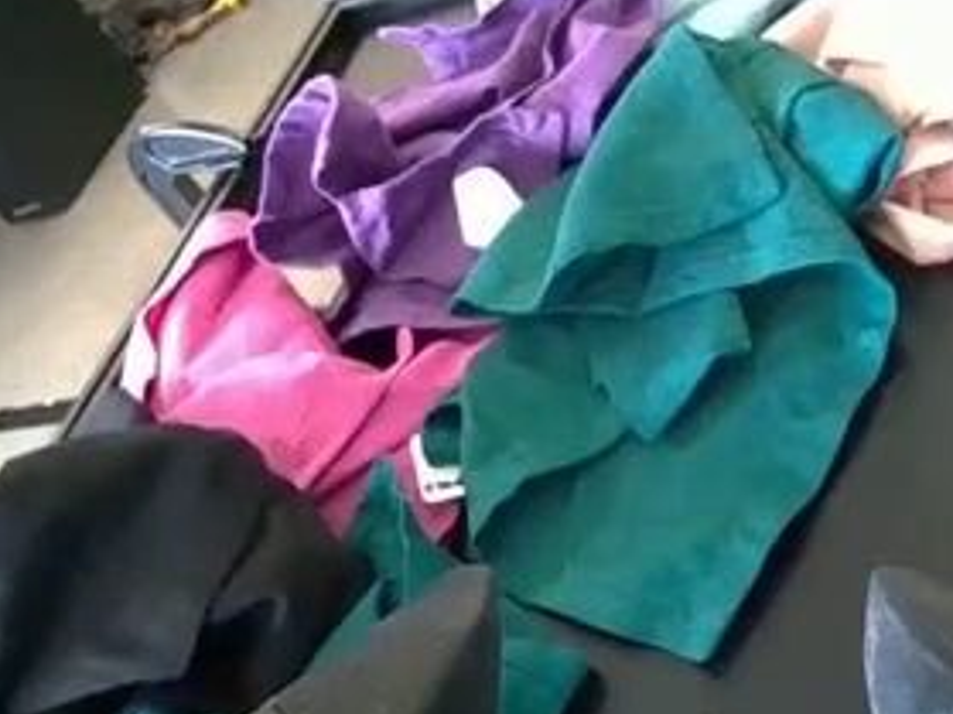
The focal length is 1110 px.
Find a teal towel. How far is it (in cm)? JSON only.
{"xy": [643, 418], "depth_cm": 35.0}
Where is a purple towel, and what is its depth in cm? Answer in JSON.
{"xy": [531, 66], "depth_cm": 45.6}
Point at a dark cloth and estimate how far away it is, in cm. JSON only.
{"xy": [152, 585], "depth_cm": 31.6}
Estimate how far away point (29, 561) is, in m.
0.309
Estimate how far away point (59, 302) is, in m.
2.951
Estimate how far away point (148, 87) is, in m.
3.631
